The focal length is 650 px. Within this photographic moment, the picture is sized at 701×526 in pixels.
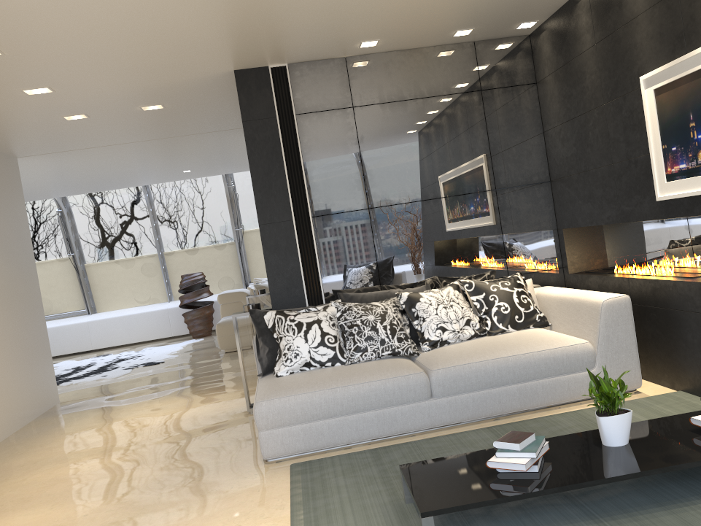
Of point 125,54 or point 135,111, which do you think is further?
point 135,111

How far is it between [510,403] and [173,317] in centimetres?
967

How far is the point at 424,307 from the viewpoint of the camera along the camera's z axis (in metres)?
4.92

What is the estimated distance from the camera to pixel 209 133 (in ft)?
25.7

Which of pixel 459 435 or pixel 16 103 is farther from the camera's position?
pixel 16 103

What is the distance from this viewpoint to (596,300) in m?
4.45

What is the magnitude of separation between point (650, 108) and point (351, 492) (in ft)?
9.83

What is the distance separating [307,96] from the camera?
18.1 ft

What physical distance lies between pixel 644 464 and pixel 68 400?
22.3ft

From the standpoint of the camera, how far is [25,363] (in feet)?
22.5

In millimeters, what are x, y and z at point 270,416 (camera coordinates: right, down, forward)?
(-510, 979, 4108)

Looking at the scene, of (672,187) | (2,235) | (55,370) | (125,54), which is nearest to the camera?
(672,187)

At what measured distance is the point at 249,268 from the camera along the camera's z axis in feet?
43.8

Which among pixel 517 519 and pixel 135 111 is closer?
pixel 517 519

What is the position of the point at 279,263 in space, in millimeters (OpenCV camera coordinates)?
(-606, 7, 5494)

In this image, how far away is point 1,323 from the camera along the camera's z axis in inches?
253

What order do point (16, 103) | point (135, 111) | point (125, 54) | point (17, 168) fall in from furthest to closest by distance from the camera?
1. point (17, 168)
2. point (135, 111)
3. point (16, 103)
4. point (125, 54)

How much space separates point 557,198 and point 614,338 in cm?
169

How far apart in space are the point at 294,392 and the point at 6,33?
2.83m

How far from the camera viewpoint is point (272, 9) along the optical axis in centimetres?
424

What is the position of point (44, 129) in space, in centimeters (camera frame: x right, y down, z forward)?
(-303, -132, 644)

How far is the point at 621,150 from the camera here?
4544mm

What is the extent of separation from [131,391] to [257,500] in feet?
15.0
